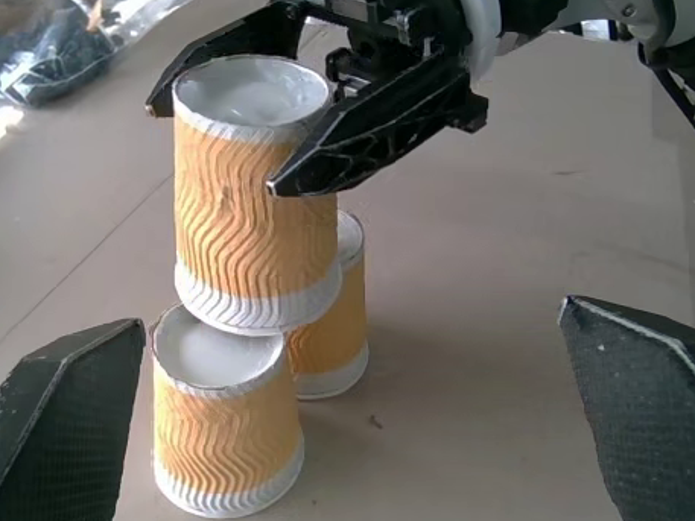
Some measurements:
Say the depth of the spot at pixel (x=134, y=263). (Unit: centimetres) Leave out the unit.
37.9
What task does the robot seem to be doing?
A robot gripper seems to be stacking paper cups into a pile.
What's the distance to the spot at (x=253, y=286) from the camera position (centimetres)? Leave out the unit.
21.5
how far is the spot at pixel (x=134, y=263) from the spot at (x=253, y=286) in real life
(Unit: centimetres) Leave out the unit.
19.3
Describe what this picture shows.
A black robot gripper holds an upside-down orange and white ribbed paper cup above two similar cups on a plain, light brownish surface, with the camera's own dark gripper fingers at the left and right edges and a clear plastic bag in the top left corner.
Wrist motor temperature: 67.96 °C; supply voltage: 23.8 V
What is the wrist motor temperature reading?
The wrist motor temperature is 67.96 °C.
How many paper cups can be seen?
Three cups
